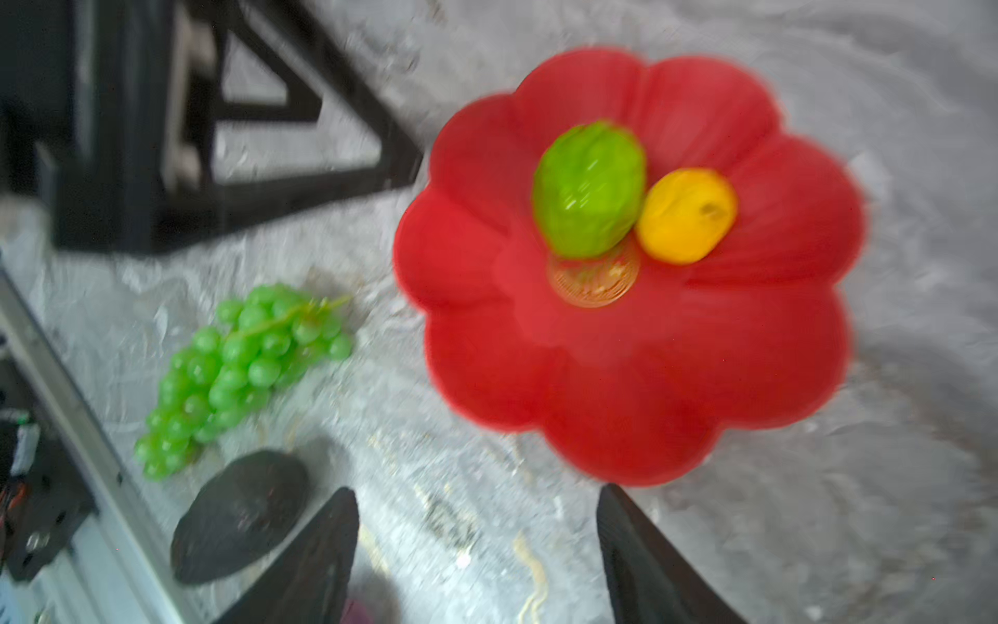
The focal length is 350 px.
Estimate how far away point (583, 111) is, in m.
0.246
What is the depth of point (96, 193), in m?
0.061
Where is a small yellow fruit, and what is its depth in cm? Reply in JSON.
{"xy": [691, 202], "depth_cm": 19.0}
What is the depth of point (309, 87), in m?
0.167
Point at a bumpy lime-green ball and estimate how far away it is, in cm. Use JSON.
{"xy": [590, 170], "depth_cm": 19.1}
